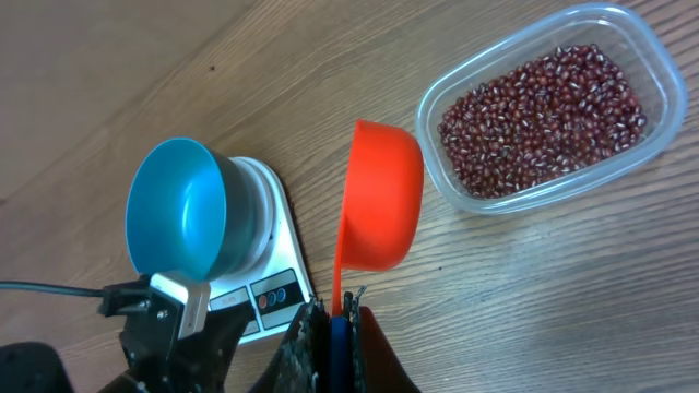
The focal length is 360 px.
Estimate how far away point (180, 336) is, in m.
0.26
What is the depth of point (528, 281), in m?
0.30
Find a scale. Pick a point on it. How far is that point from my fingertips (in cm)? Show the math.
Where the fingertips would meet: pixel (346, 325), depth ≈ 9.5 cm
Scale: pixel (268, 284), depth ≈ 40.4 cm
Forward = object depth - fingertip depth = 40.4 - 9.5 = 30.9 cm
Right of the fingertips ≈ -8.9 cm
Down from the fingertips ≈ 6.7 cm
Total distance = sqrt(forward^2 + right^2 + down^2) = sqrt(30.9^2 + (-8.9)^2 + 6.7^2) = 32.8 cm
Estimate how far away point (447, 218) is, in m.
0.34
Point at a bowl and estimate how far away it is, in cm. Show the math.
Position in the image: (601, 23)
Edges: (511, 36), (587, 189)
Size in the image = sqrt((587 - 511)^2 + (189 - 36)^2) = 171 px
True size ≈ 12.1 cm
Depth = focal length * true size / size in the image = 360 * 12.1 / 171 = 25.5 cm
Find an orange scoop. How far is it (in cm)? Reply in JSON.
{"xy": [379, 214], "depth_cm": 11.7}
